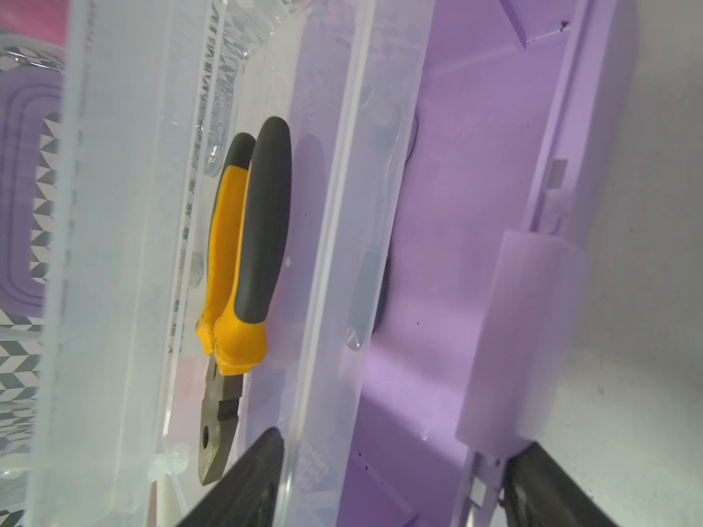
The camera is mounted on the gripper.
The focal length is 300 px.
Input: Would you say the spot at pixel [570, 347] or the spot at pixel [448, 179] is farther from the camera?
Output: spot at pixel [448, 179]
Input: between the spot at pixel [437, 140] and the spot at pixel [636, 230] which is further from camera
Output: spot at pixel [437, 140]
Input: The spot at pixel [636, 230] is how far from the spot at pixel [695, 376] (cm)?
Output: 5.1
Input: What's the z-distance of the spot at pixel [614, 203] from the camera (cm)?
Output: 11.9
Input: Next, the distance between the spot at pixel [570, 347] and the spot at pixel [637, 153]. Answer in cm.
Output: 7.8
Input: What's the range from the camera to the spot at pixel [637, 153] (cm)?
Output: 11.6
